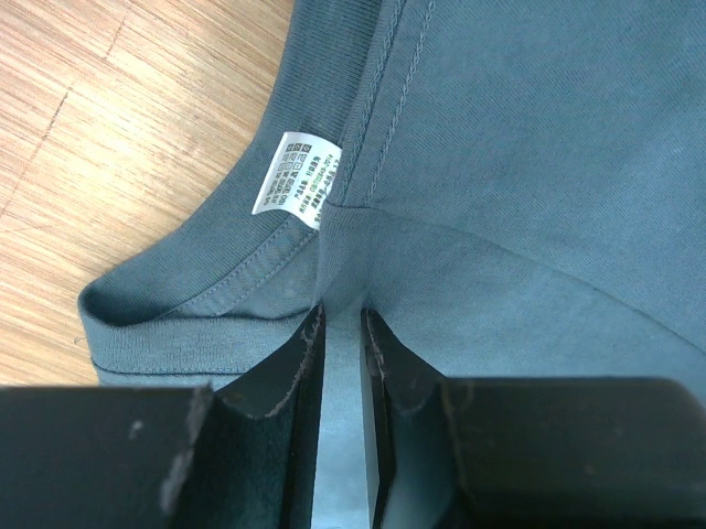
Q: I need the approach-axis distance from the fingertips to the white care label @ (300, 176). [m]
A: Something like 0.022 m.
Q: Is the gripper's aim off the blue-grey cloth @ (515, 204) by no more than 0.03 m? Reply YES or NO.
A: NO
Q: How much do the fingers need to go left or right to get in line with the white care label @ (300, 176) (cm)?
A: Approximately 1.2 cm to the left.
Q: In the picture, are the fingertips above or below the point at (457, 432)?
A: In the picture, the fingertips are above the point at (457, 432).
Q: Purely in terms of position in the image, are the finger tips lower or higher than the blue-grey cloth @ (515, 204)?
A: In the image, the finger tips appear lower than the blue-grey cloth @ (515, 204).
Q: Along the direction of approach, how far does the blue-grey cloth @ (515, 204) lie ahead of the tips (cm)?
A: Something like 2.2 cm.
